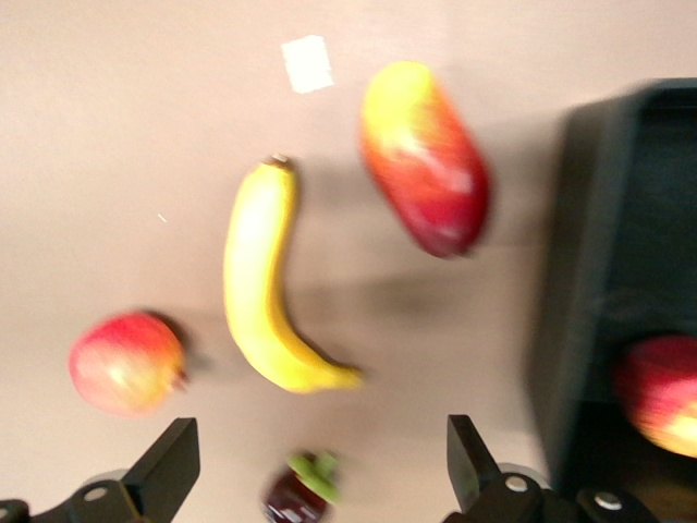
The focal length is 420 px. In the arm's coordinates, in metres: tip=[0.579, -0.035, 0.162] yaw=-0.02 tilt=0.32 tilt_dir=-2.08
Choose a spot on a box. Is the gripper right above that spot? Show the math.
Box: pixel (621, 218)
Spot straight below the gripper: (372, 267)
Offset right in the picture ≈ 0.168 m
Offset up in the picture ≈ 0.042 m
Picture right, in the arm's axes = (cos(yaw), sin(yaw)) = (cos(-0.02), sin(-0.02)) = (1.000, -0.020)
Picture up, in the arm's axes = (-sin(yaw), cos(yaw)) = (0.020, 1.000)
Move = offset right * picture right + offset up * picture up = 0.168 * (1.000, -0.020) + 0.042 * (0.020, 1.000) = (0.169, 0.039) m
New position = tip + move = (0.579, -0.035) + (0.169, 0.039) = (0.748, 0.004) m
Length of the move = sqrt(0.169^2 + 0.039^2) = 0.173 m
Lined up (within 0.02 m)? 0.173 >= 0.02, so no
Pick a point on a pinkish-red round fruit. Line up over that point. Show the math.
Pinkish-red round fruit: pixel (125, 363)
Spot straight below the gripper: (372, 267)
Offset right in the picture ≈ -0.177 m
Offset up in the picture ≈ -0.059 m
Picture right, in the arm's axes = (cos(yaw), sin(yaw)) = (cos(-0.02), sin(-0.02)) = (1.000, -0.020)
Picture up, in the arm's axes = (-sin(yaw), cos(yaw)) = (0.020, 1.000)
Move = offset right * picture right + offset up * picture up = -0.177 * (1.000, -0.020) + (-0.059) * (0.020, 1.000) = (-0.178, -0.055) m
New position = tip + move = (0.579, -0.035) + (-0.178, -0.055) = (0.401, -0.090) m
Length of the move = sqrt((-0.178)^2 + (-0.055)^2) = 0.186 m
Lined up before the move (within 0.02 m)? 0.186 >= 0.02, so no
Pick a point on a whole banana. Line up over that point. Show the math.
Whole banana: pixel (263, 295)
Spot straight below the gripper: (372, 267)
Offset right in the picture ≈ -0.076 m
Offset up in the picture ≈ -0.012 m
Picture right, in the arm's axes = (cos(yaw), sin(yaw)) = (cos(-0.02), sin(-0.02)) = (1.000, -0.020)
Picture up, in the arm's axes = (-sin(yaw), cos(yaw)) = (0.020, 1.000)
Move = offset right * picture right + offset up * picture up = -0.076 * (1.000, -0.020) + (-0.012) * (0.020, 1.000) = (-0.076, -0.010) m
New position = tip + move = (0.579, -0.035) + (-0.076, -0.010) = (0.503, -0.045) m
Length of the move = sqrt((-0.076)^2 + (-0.010)^2) = 0.077 m
Lined up before the move (within 0.02 m)? 0.077 >= 0.02, so no
